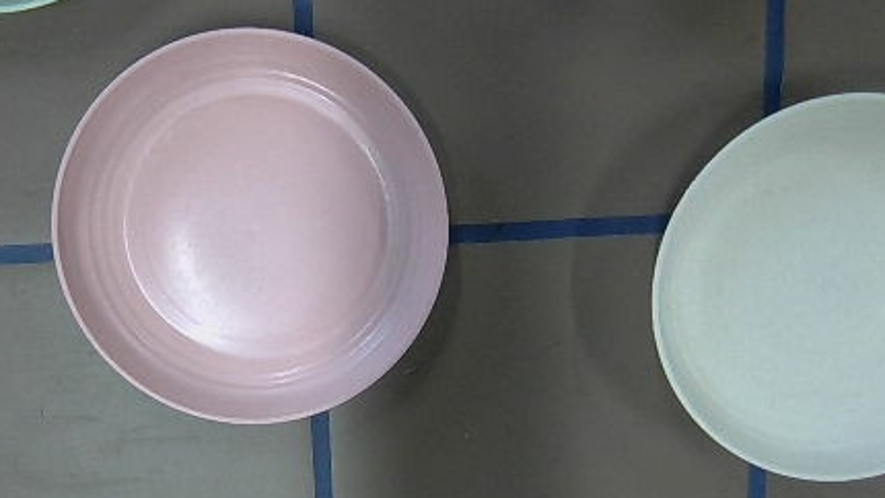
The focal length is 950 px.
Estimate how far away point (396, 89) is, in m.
0.497
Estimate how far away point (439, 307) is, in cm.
51.5
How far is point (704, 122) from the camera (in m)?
0.497
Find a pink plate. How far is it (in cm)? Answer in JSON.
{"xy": [250, 223], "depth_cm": 50.7}
